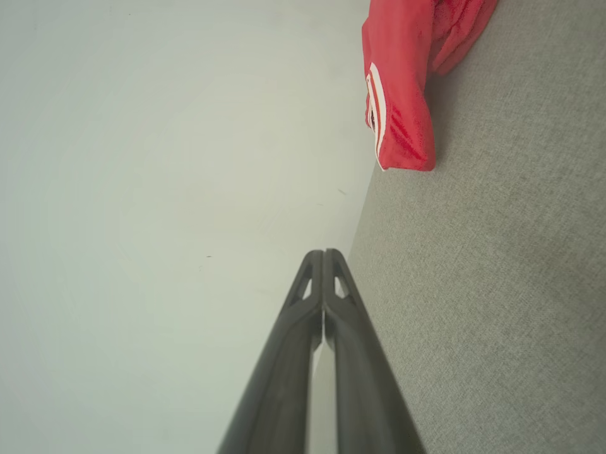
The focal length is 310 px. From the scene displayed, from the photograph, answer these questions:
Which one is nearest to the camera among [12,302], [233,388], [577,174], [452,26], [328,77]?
[577,174]

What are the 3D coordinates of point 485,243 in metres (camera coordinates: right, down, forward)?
(0.109, 0.009, 0.176)

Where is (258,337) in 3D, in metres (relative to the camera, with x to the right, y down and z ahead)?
(-0.106, 0.262, 0.722)

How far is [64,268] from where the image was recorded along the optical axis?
62.5cm

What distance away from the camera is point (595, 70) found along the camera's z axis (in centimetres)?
12.8

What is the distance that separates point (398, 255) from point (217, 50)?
441 millimetres

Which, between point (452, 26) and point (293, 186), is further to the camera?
point (293, 186)

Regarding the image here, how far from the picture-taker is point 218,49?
0.515 metres

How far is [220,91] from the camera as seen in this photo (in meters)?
0.539

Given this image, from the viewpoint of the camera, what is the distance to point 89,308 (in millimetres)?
661

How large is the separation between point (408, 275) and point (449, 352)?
0.082m

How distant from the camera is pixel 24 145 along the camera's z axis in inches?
21.43

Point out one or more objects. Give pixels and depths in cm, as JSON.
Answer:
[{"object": "garment", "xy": [401, 88], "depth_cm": 23.0}]

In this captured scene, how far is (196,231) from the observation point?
0.633 m

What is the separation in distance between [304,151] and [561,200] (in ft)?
1.557

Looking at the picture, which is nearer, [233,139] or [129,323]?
[233,139]

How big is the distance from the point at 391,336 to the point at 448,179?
14.6 centimetres

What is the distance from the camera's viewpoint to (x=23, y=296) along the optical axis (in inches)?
24.68
